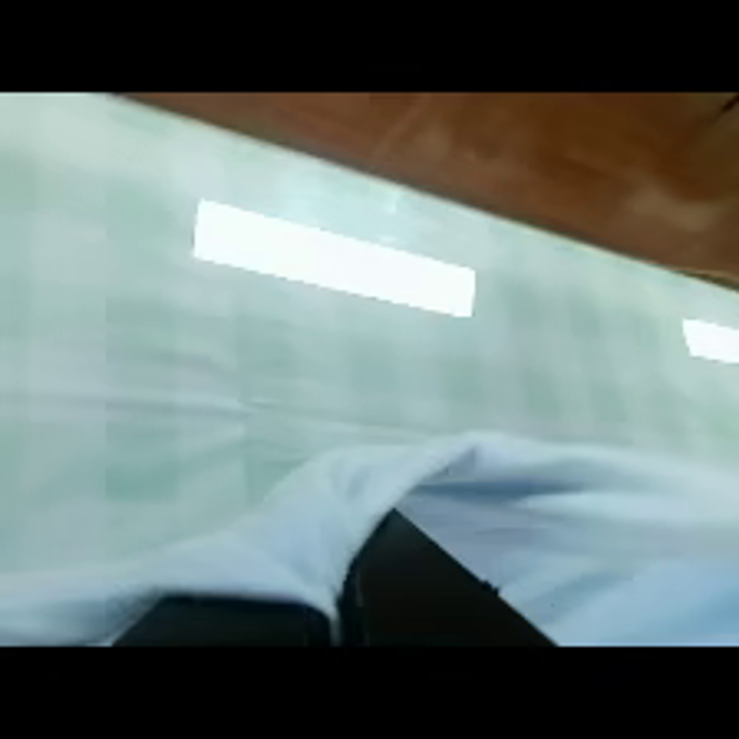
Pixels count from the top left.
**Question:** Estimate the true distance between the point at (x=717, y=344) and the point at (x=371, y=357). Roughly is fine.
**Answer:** 42 centimeters.

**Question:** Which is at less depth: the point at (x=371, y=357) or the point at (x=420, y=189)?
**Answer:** The point at (x=371, y=357).

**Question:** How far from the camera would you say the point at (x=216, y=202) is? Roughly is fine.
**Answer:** 50 centimeters.

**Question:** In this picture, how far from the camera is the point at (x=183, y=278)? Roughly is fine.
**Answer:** 46 centimeters.

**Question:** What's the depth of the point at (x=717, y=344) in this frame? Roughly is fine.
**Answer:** 76 centimeters.

